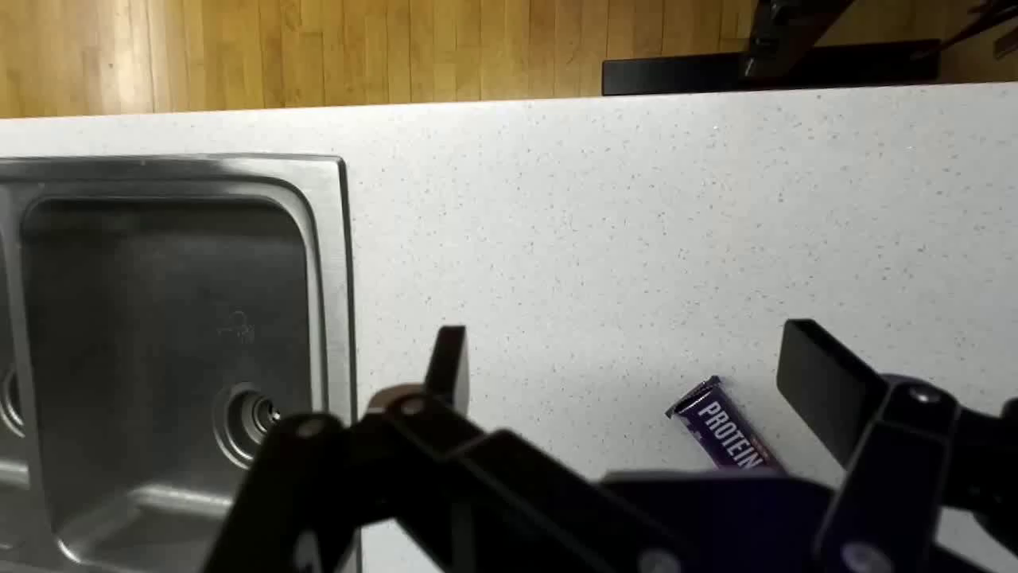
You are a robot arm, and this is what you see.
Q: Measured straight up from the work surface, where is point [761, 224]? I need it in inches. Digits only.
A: 0.0
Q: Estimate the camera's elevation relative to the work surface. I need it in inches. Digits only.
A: 18.4
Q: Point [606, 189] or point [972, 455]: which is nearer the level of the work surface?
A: point [606, 189]
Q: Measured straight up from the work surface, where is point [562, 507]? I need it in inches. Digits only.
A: 15.5
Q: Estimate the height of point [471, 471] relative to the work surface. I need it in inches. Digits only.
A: 15.3
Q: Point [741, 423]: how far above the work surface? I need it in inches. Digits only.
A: 0.6
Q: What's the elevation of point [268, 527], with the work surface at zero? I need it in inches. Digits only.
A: 15.8
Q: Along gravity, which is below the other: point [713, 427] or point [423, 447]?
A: point [713, 427]
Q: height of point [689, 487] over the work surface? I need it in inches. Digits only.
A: 14.8
